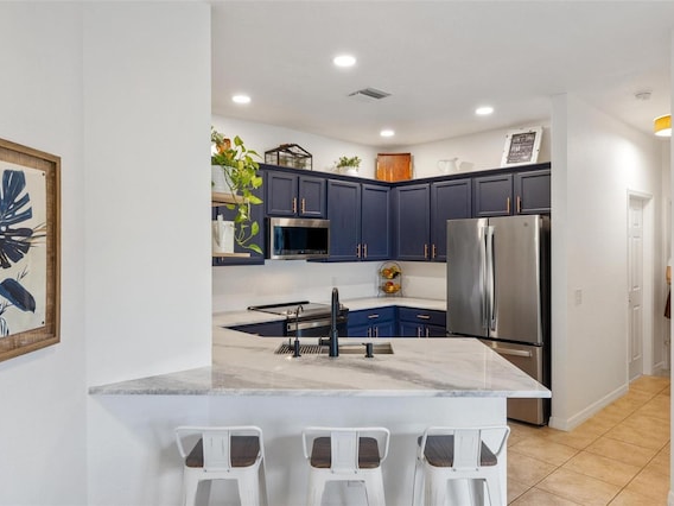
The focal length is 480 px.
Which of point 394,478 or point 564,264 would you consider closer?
point 394,478

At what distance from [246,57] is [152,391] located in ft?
7.01

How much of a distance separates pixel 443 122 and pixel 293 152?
149cm

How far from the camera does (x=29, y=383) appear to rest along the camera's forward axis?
1606 mm

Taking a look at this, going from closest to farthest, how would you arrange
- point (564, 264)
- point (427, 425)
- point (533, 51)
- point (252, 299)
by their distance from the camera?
point (427, 425), point (533, 51), point (564, 264), point (252, 299)

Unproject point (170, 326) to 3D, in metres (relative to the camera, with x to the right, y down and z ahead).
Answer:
(-0.76, 0.33, 2.17)

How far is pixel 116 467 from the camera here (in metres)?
2.05

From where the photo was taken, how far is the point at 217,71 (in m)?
3.29

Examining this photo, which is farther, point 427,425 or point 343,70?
point 343,70

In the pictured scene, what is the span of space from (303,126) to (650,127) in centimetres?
351

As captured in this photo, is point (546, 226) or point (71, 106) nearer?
point (71, 106)

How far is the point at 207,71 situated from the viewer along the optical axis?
2.27 metres

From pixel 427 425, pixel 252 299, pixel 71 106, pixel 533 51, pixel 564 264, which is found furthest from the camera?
pixel 252 299

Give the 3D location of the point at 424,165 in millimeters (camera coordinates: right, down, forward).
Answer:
(1021, -1020, 5553)

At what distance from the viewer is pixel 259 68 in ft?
10.6

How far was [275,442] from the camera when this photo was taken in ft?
7.26

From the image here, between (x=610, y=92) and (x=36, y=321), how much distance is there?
4088 millimetres

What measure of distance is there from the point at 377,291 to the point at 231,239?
349 cm

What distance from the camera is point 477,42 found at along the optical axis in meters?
2.83

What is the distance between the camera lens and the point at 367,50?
2.94 meters

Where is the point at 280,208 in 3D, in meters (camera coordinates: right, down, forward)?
(-0.52, -0.41, 4.40)

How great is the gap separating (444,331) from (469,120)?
2.06 metres

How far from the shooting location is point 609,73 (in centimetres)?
333
